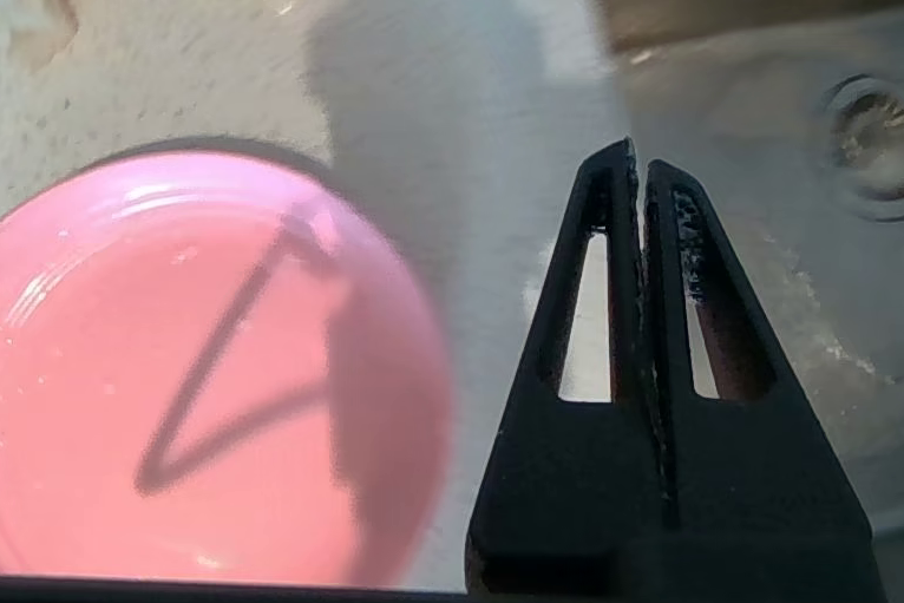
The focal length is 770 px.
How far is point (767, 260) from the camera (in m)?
0.575
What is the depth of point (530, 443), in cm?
8.0
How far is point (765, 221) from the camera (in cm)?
58.1
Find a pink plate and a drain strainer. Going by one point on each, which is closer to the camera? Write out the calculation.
Pink plate: at (164, 412), depth ≈ 30.1 cm
Drain strainer: at (883, 146), depth ≈ 60.4 cm
Compare the depths: 30.1 < 60.4
Closer: pink plate
